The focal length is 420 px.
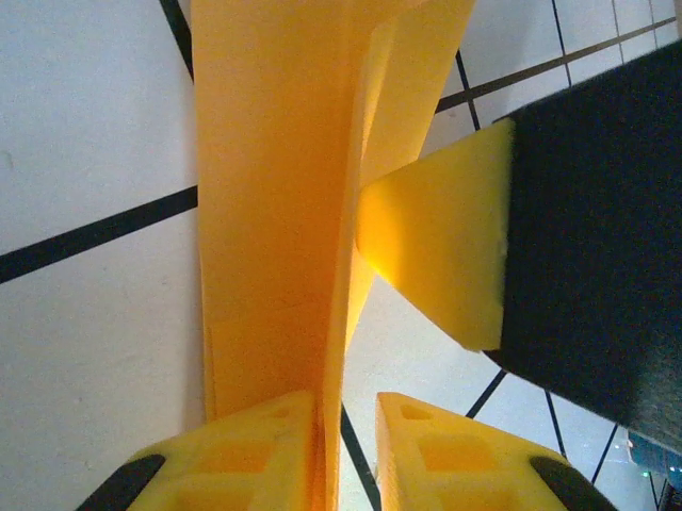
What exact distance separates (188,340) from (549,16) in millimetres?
221

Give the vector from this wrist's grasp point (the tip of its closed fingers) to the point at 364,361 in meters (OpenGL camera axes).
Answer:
(0.006, 0.006, -0.020)

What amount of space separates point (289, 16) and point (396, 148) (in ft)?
0.15

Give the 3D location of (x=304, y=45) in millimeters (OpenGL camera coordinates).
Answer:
(-8, 51, -101)

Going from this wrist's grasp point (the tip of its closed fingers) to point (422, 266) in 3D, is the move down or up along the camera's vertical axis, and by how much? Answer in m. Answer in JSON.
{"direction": "up", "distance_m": 0.033}

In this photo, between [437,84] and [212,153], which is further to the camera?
[437,84]

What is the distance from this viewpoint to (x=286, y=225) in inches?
3.76

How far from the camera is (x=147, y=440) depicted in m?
0.08

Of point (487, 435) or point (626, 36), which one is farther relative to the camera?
point (626, 36)

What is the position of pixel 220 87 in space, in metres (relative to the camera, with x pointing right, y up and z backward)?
(-0.025, 0.036, -0.088)

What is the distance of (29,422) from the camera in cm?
6.6

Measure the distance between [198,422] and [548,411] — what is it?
6.28 inches

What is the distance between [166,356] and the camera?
80 millimetres

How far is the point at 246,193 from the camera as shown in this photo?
9.0cm

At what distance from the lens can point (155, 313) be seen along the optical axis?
79mm

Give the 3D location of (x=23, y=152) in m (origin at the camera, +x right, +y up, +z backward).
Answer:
(-0.050, 0.017, -0.067)

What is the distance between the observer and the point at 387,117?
12.1cm

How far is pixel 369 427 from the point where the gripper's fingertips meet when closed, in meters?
0.02

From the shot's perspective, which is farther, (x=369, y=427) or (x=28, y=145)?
(x=369, y=427)

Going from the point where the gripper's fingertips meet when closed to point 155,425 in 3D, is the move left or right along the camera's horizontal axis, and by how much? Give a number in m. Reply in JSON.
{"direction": "left", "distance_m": 0.036}

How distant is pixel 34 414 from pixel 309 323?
54 mm

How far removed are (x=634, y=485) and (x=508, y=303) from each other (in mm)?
283

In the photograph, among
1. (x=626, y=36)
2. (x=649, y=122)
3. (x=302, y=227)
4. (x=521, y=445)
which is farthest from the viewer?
(x=626, y=36)

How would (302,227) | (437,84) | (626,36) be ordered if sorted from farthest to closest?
(626,36) > (437,84) > (302,227)

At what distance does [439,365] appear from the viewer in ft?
0.44

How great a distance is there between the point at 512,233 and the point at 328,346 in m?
0.06

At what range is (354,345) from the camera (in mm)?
111
